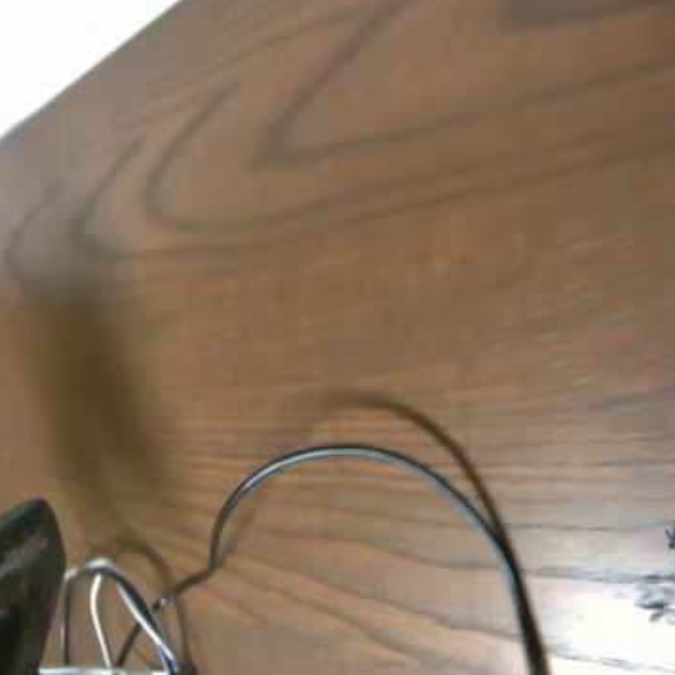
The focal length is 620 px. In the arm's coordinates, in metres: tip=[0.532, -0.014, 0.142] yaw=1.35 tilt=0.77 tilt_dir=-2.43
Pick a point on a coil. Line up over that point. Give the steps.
Coil: pixel (113, 597)
Spot straight below the gripper: (620, 432)
Offset right in the image ~ -0.339 m
Offset up in the image ~ -0.152 m
Image right, in the arm's axes = (cos(yaw), sin(yaw)) = (cos(1.35), sin(1.35)) = (0.219, 0.976)
Image up, in the arm's axes = (-sin(yaw), cos(yaw)) = (-0.976, 0.219)
Move = offset right * image right + offset up * image up = -0.339 * (0.219, 0.976) + (-0.152) * (-0.976, 0.219) = (0.074, -0.364) m
Target = tip + move = (0.532, -0.014) + (0.074, -0.364) = (0.606, -0.378) m
Length of the move = sqrt(0.074**2 + (-0.364)**2) = 0.371 m
Lined up to begin with (within 0.02 m)? 0.371 >= 0.02, so no
